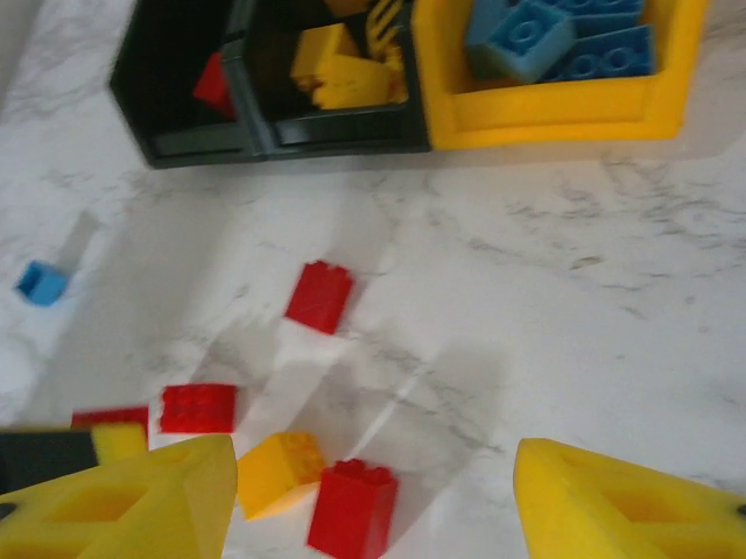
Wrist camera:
- the blue brick at (42, 284) width: 3.8 cm
- more distant of the blue brick at (42, 284) / the yellow lego at (283, 468): the blue brick
- lens-to-red lego at (353, 512) distance: 22.1 cm
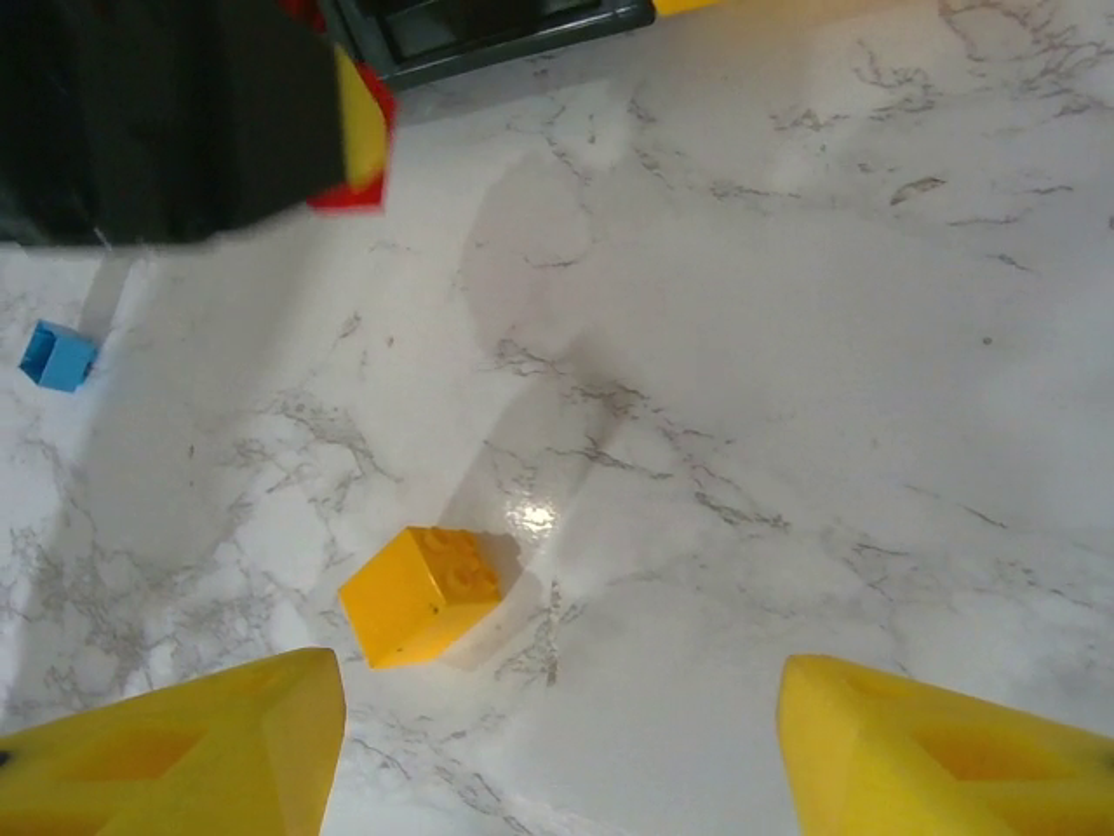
- the yellow lego at (427, 587) width: 5.2 cm
- more distant of the blue lego at (60, 356) / the yellow lego at (427, 587): the blue lego
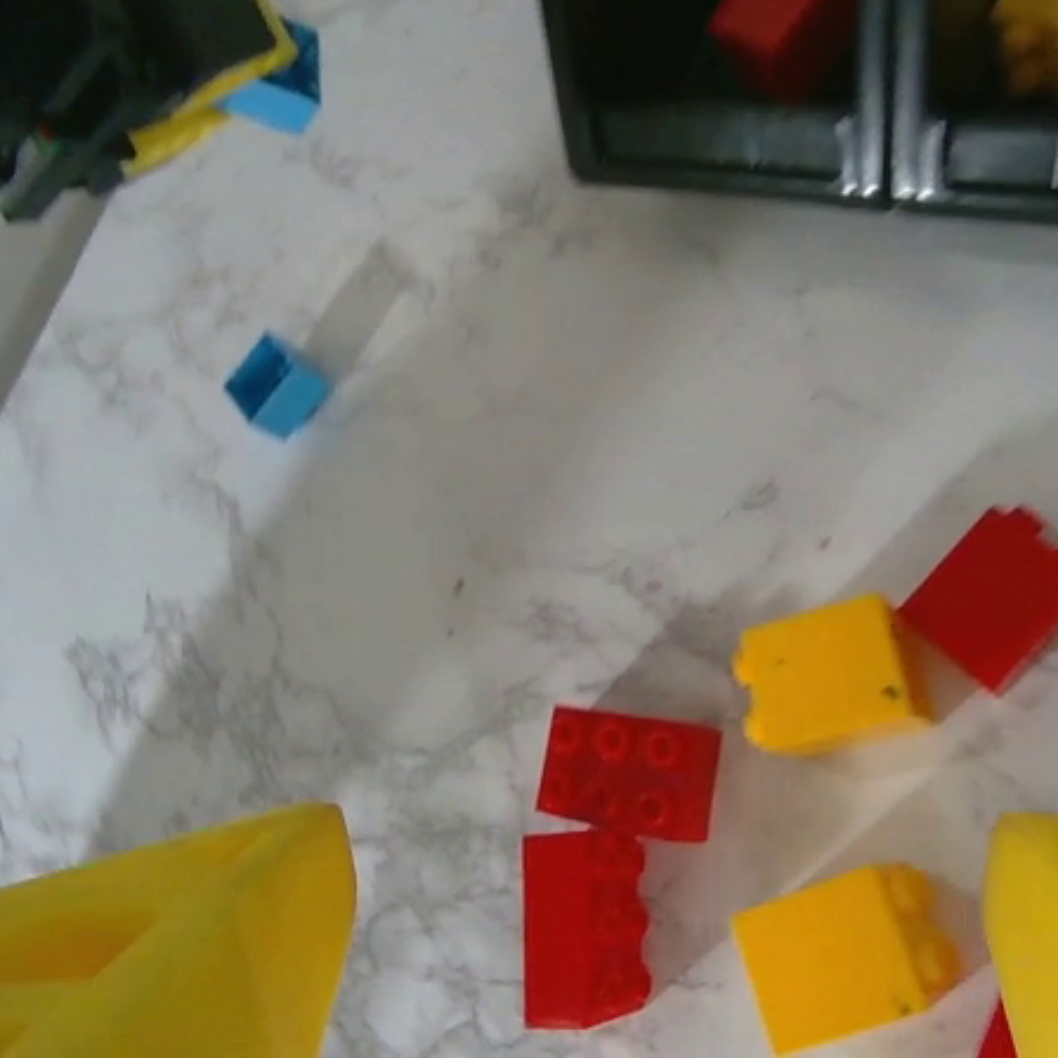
- the red lego at (619, 773) width: 3.1 cm
- more distant of the red lego at (619, 773) / the yellow lego at (844, 957): the red lego
